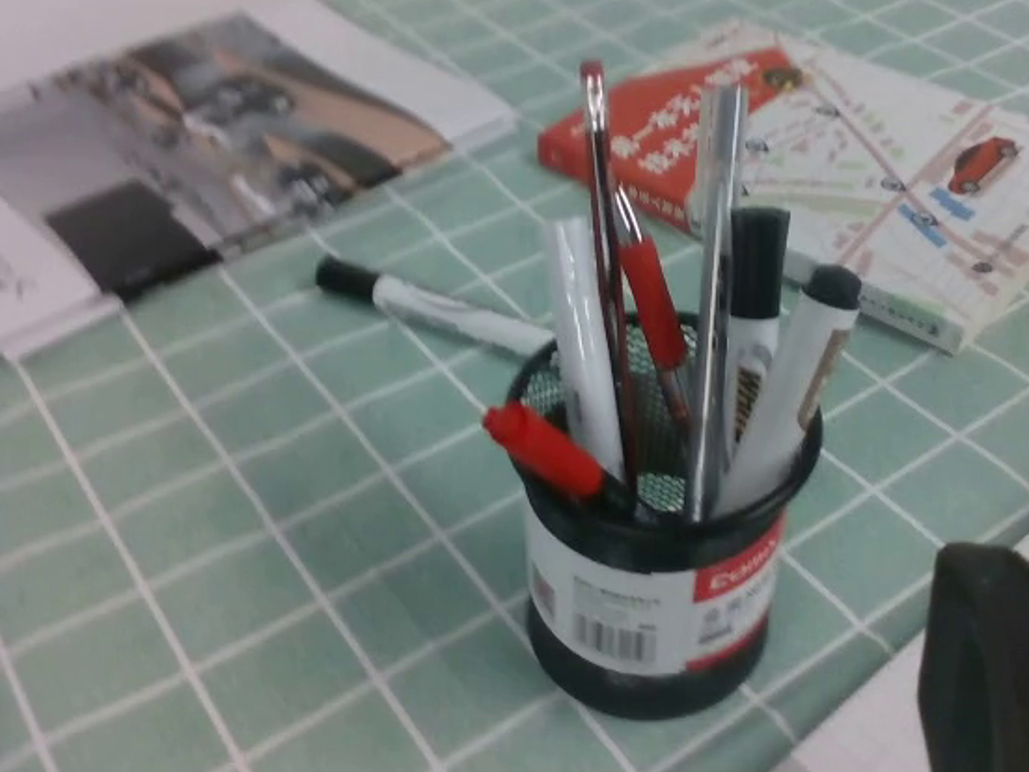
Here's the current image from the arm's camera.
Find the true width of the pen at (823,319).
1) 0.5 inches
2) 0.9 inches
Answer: 1
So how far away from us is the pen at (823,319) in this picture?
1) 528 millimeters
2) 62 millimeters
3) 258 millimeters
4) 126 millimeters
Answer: 3
